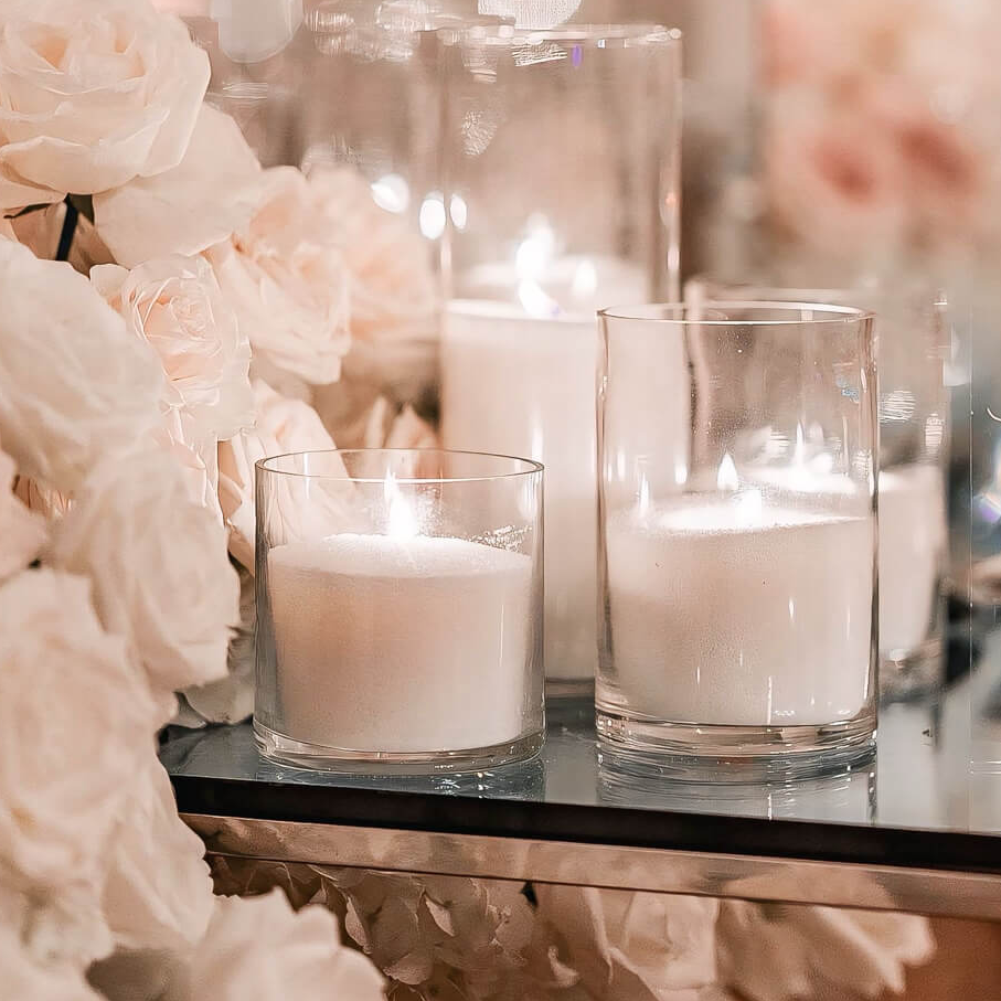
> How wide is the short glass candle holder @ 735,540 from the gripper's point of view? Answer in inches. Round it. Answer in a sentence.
I'd estimate 4 inches.
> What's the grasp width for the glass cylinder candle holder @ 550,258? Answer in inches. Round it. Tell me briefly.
Best guess: 4 inches.
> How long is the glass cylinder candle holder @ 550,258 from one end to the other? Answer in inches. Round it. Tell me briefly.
10 inches.
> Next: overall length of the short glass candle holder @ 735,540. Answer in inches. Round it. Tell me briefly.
6 inches, roughly.
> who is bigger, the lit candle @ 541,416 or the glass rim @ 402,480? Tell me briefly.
In real life, the lit candle.
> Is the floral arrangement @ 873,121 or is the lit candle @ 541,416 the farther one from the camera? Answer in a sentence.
My answer is the floral arrangement.
